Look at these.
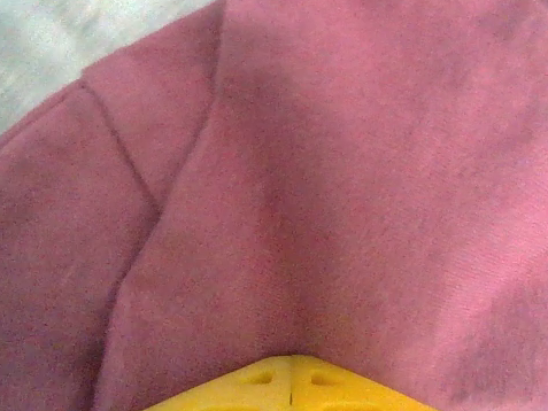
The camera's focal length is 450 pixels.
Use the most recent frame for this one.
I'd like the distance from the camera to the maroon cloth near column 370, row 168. About 0.090 metres
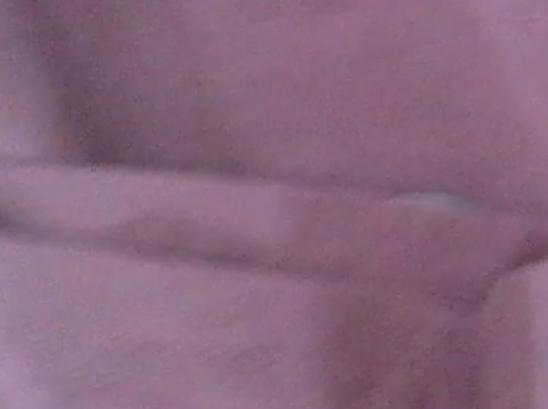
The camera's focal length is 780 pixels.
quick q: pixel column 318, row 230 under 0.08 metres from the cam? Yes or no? No
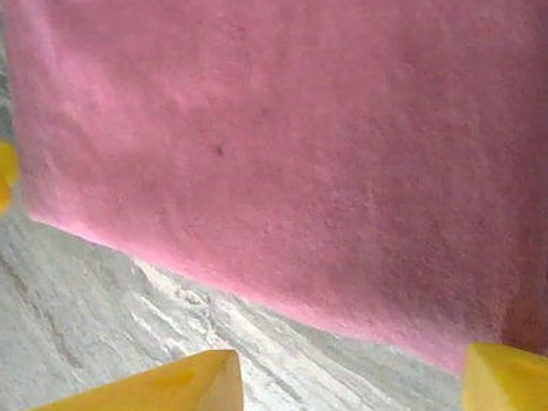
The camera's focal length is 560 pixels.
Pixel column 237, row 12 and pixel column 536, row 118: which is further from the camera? Pixel column 237, row 12
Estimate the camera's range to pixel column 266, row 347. About 0.180 metres
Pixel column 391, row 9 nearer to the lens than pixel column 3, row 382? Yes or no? Yes
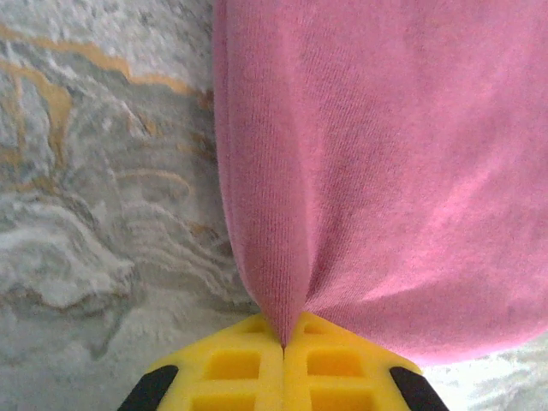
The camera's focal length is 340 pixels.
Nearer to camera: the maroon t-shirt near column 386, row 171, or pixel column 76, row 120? Pixel column 76, row 120
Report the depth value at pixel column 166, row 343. About 0.084 metres
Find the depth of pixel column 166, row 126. About 0.077 metres
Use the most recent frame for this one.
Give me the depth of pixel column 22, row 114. About 0.065 metres
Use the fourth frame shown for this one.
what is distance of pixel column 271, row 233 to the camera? About 0.082 metres
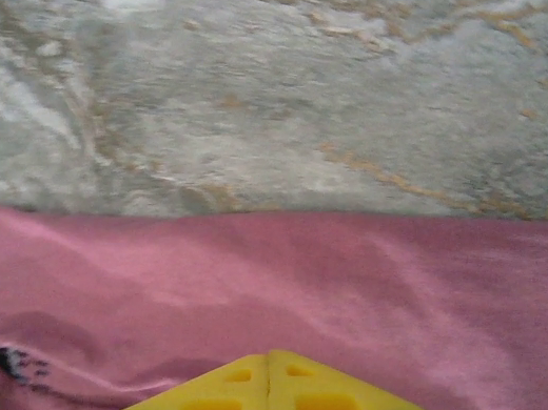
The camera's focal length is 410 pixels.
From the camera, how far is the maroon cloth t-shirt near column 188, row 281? About 0.181 metres
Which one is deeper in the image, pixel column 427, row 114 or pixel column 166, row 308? Pixel column 166, row 308
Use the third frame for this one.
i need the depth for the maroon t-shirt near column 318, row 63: About 0.119 metres
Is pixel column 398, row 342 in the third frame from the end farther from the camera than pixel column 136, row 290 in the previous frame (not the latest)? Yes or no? Yes
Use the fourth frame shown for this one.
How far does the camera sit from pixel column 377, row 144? About 0.102 metres
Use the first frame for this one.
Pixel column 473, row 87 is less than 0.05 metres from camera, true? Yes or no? No
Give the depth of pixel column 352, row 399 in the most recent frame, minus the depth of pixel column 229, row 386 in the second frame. -0.067 metres
